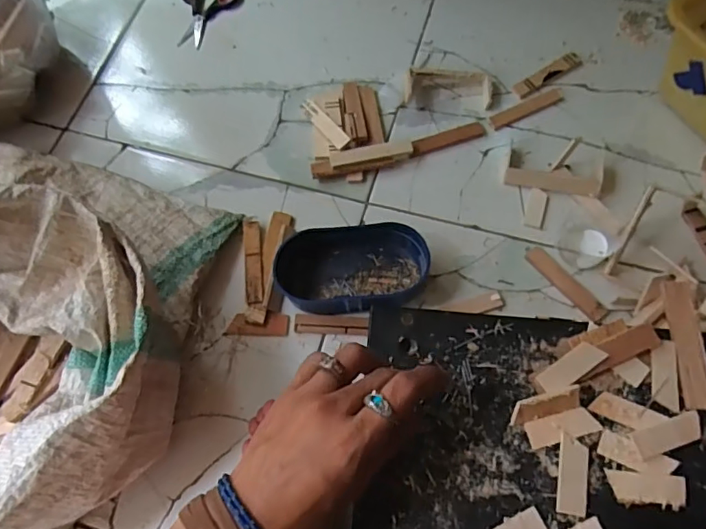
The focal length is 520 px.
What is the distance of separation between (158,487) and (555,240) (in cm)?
48.0

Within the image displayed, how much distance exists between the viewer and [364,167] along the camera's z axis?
0.610 meters

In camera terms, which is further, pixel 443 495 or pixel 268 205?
pixel 268 205

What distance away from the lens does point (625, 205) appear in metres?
0.577

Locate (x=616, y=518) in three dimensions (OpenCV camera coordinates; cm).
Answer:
(18.2, 17.5, 35.8)

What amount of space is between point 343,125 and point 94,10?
1.312 ft

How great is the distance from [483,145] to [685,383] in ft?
1.124

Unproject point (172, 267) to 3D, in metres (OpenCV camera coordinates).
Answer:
(-0.192, 0.003, 0.551)

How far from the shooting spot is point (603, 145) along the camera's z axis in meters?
0.615

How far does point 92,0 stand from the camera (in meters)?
0.720

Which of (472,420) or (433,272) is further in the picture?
(433,272)

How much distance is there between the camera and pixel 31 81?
2.013 feet

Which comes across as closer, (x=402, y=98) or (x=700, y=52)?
(x=700, y=52)

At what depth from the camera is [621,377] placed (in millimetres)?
385

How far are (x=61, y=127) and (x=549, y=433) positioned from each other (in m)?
0.647

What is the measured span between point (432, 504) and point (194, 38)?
24.95 inches

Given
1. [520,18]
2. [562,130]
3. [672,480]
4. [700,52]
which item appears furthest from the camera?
[520,18]

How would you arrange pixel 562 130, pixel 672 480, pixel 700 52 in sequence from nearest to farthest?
pixel 672 480
pixel 700 52
pixel 562 130

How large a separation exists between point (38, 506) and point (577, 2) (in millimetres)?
812

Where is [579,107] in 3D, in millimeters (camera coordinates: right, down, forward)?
(276, -191, 633)

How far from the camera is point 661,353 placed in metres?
0.387

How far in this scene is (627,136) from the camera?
616mm

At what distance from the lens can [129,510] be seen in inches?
19.30
